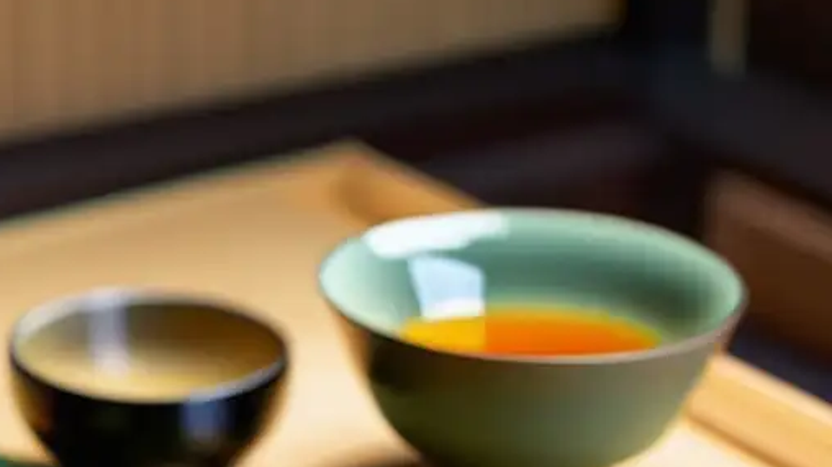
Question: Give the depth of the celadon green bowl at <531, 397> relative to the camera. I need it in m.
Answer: The image puts the celadon green bowl at <531, 397> at a depth of 1.102 m.

